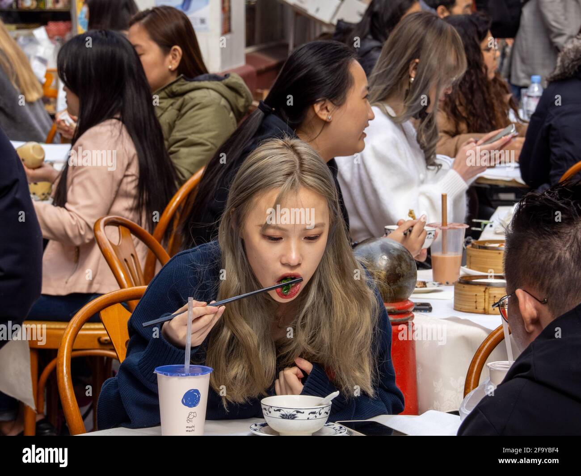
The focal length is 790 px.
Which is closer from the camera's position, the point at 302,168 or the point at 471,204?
the point at 302,168

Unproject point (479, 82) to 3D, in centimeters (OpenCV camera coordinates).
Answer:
(121, -100, 504)

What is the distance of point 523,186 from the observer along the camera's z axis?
4.65 m

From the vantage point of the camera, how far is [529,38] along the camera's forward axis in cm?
764

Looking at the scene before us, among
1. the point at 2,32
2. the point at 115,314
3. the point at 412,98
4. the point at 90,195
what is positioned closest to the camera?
the point at 115,314

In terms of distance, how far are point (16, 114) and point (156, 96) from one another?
42.4 inches

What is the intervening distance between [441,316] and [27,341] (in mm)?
1530

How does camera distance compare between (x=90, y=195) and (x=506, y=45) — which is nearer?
(x=90, y=195)

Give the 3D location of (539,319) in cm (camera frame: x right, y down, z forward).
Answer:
(43, 14, 136)

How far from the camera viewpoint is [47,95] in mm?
6273

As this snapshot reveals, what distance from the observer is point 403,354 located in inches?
90.6

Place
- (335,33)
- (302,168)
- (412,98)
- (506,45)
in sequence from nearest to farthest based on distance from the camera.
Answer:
(302,168), (412,98), (335,33), (506,45)

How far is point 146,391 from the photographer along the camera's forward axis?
164cm

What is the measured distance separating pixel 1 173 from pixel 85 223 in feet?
2.94

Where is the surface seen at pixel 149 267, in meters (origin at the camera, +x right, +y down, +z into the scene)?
(-0.57, 0.12, 3.15)

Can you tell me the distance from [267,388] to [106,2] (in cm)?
411

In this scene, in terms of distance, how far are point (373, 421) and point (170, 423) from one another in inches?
16.5

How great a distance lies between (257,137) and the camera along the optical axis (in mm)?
2814

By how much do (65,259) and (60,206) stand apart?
219 millimetres

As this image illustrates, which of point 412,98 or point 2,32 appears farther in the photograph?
point 2,32

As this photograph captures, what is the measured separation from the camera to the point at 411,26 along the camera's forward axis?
12.0 ft

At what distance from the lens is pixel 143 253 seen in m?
3.34

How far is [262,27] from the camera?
1118cm
